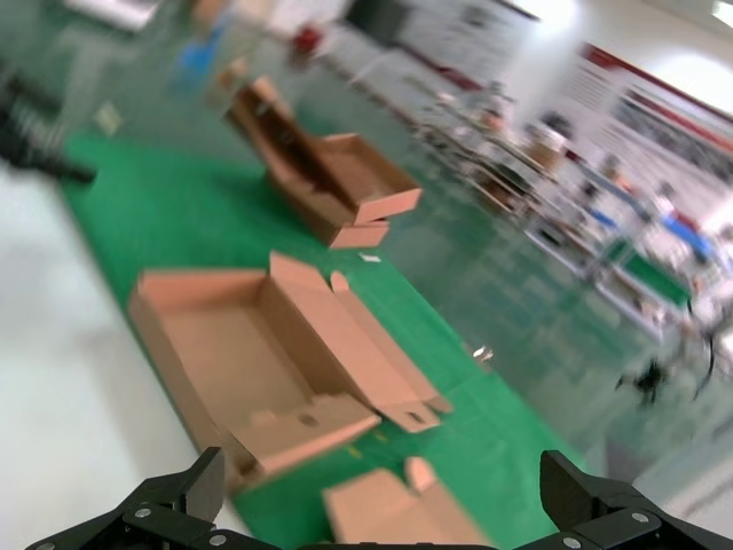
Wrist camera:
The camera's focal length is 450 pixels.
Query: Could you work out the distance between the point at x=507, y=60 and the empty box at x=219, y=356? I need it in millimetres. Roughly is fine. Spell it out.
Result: five thousand one hundred fifty-four millimetres
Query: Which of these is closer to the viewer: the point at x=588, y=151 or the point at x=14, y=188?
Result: the point at x=14, y=188
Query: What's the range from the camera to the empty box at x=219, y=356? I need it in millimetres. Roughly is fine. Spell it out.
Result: five hundred thirty millimetres
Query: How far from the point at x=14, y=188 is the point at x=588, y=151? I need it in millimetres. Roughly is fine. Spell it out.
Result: four thousand nine hundred seventy-two millimetres
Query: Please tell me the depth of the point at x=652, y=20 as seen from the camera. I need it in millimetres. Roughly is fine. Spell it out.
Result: four thousand four hundred two millimetres
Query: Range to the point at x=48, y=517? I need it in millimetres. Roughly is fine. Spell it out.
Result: three hundred twenty-eight millimetres
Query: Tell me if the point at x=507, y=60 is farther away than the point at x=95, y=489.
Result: yes
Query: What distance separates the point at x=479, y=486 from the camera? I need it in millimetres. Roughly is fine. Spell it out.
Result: five hundred ninety-nine millimetres
